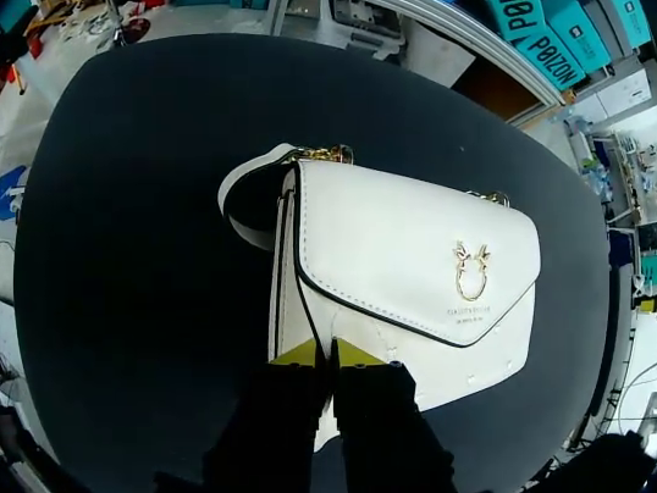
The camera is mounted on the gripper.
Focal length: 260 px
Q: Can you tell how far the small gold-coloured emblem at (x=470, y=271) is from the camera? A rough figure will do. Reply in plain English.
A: The small gold-coloured emblem at (x=470, y=271) is at a depth of 127 mm.
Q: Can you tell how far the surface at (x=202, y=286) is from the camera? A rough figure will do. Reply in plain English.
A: The surface at (x=202, y=286) is at a depth of 150 mm.
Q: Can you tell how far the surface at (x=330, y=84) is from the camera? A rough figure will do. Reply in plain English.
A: The surface at (x=330, y=84) is at a depth of 200 mm.
